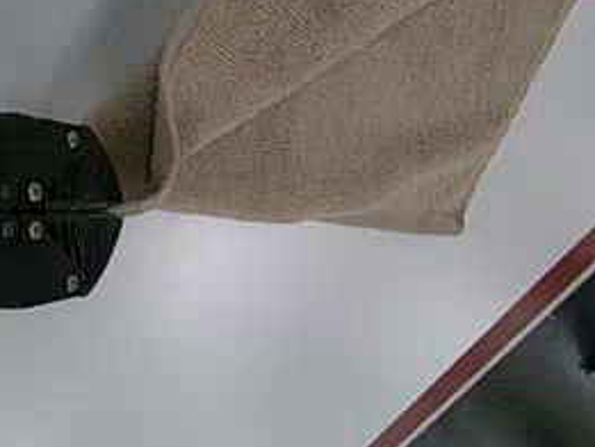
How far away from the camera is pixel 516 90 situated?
30.6 centimetres

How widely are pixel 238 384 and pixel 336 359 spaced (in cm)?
8.8

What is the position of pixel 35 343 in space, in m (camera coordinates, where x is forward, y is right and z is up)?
(0.270, -0.144, -0.066)

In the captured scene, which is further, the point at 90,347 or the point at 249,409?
the point at 249,409

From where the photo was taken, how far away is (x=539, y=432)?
4.33 metres

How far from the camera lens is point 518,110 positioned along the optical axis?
0.33m

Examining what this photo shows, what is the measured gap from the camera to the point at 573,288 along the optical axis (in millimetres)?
2772

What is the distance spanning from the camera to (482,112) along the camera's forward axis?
305 mm

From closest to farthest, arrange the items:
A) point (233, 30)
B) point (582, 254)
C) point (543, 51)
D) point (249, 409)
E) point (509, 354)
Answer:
point (233, 30) → point (543, 51) → point (249, 409) → point (582, 254) → point (509, 354)

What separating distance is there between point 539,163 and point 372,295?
0.530ft

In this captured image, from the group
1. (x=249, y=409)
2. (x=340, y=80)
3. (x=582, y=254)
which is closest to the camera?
(x=340, y=80)

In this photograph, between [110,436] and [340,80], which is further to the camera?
[110,436]

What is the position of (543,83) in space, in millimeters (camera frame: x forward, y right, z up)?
(324, 161, 92)

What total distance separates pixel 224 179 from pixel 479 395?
3.29 metres

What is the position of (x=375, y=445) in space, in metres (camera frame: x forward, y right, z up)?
(2.855, 0.438, -1.262)

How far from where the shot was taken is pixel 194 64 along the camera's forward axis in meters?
0.21

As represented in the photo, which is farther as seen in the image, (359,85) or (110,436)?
(110,436)

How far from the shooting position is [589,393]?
433.3 centimetres

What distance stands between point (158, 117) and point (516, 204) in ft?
0.98

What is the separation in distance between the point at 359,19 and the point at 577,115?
8.99 inches

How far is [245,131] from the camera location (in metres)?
0.25

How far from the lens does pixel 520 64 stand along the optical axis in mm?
298

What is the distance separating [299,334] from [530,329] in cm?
285.2
